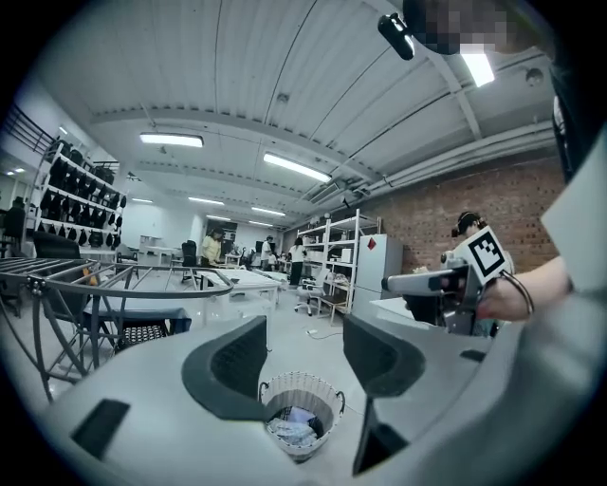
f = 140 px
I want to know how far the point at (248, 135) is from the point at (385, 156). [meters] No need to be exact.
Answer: 2.37 meters.
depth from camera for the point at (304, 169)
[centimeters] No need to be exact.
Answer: 227 centimeters.
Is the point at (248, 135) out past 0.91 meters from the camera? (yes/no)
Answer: Yes.
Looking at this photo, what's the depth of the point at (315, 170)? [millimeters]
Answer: 2293 millimeters.
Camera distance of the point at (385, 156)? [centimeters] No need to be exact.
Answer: 206 centimeters.
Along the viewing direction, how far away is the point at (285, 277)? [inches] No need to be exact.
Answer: 106 inches.
